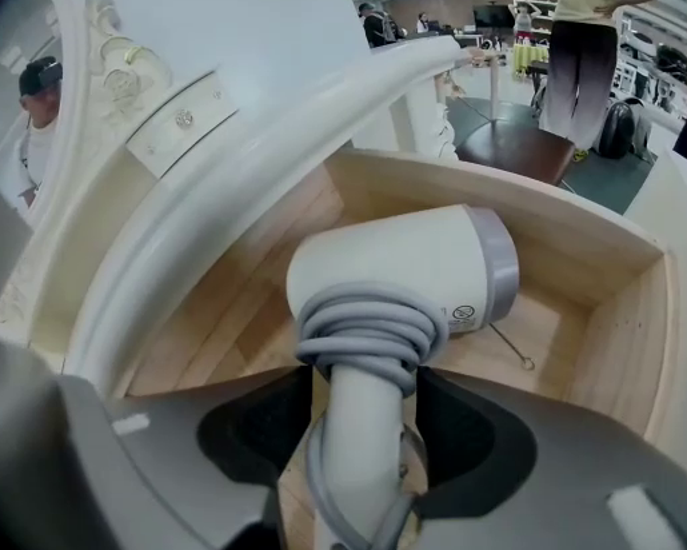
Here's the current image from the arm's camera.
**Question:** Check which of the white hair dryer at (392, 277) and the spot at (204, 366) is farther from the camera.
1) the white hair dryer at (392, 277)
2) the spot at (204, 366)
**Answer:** 2

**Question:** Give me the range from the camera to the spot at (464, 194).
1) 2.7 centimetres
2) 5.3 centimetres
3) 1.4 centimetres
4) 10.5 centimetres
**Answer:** 4

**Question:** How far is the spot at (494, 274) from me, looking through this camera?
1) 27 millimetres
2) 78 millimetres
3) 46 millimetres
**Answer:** 2

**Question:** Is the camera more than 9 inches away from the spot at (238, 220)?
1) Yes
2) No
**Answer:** 2

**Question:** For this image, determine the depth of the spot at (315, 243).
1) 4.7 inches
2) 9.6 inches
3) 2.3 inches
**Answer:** 1

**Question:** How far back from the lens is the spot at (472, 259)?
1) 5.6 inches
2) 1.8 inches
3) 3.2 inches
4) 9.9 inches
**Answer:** 3

